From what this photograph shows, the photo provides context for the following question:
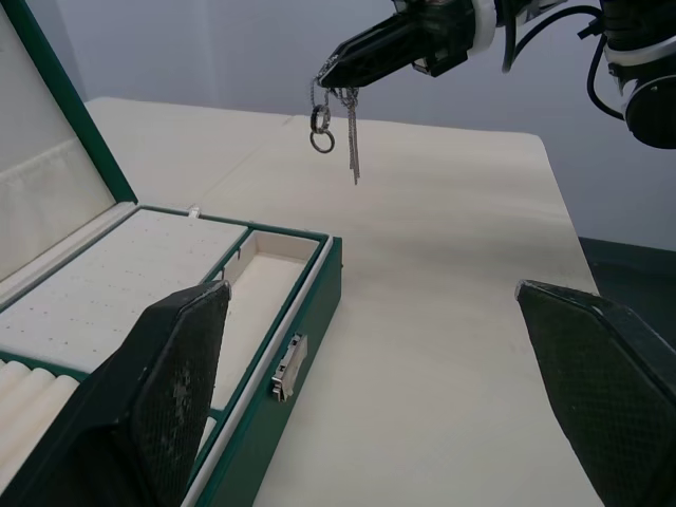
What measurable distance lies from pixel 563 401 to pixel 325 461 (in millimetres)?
163

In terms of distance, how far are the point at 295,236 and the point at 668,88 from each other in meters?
0.275

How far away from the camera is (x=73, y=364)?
189mm

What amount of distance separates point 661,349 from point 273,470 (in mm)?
190

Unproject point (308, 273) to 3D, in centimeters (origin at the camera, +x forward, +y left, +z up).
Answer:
(24.2, 1.6, -1.2)

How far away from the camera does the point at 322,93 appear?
300 millimetres

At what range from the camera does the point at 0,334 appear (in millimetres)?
204

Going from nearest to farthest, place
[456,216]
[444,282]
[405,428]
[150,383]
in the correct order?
1. [150,383]
2. [405,428]
3. [444,282]
4. [456,216]

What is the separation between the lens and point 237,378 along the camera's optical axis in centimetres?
19.5

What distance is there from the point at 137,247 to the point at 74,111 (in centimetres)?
10.8

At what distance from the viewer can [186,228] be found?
0.936 ft

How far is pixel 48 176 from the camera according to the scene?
0.878 feet

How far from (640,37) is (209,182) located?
0.404 meters

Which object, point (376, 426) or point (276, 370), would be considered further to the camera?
point (376, 426)

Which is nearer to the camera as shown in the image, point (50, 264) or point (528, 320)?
point (528, 320)

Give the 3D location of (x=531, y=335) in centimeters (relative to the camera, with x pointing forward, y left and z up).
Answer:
(9.5, -4.5, -1.9)

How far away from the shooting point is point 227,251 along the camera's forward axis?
0.873ft

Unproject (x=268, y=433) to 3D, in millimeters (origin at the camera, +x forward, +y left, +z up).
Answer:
(196, 33, -87)

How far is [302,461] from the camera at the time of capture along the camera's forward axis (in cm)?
21.2

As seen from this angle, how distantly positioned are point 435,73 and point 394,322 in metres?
0.175

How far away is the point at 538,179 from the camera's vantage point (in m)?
0.491

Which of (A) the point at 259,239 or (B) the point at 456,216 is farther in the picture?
(B) the point at 456,216

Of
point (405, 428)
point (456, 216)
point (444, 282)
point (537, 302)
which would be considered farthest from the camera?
point (456, 216)
